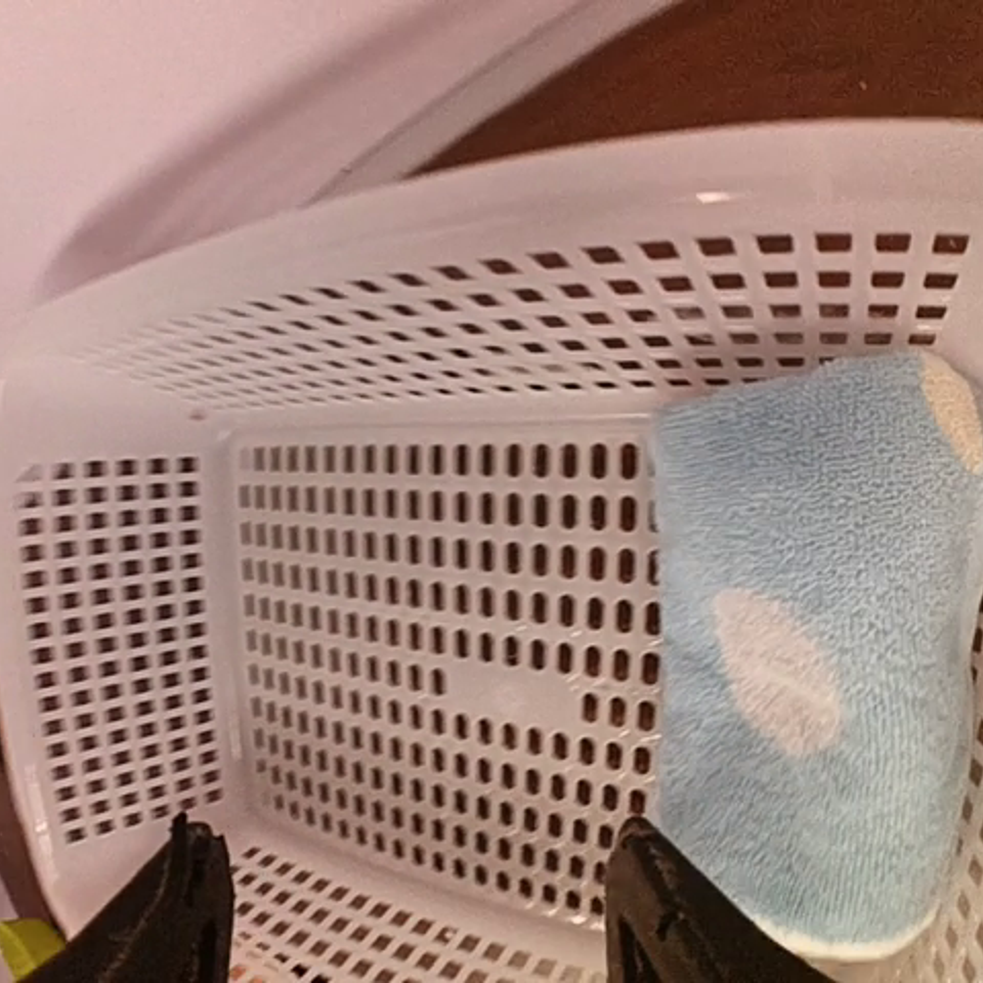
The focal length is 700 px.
Prompt: Depth estimate for the white basket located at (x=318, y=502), please.
Response: about 269 millimeters

Prompt: Tell me whether the white basket sits left of the fingers. (Y/N)
Response: Y

